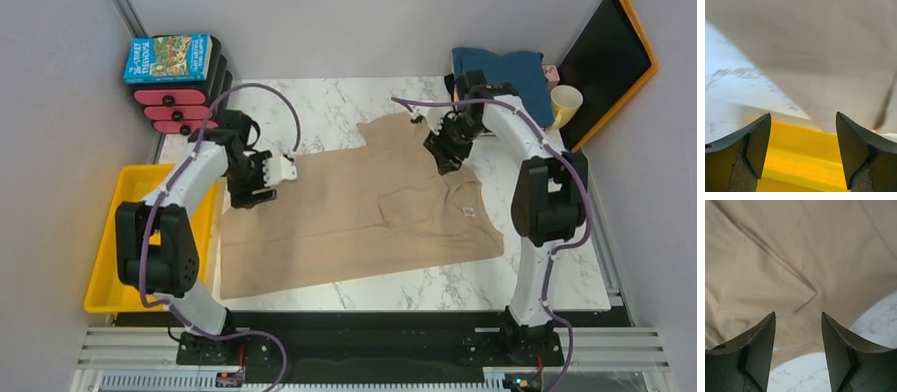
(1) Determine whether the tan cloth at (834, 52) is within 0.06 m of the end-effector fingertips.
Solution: no
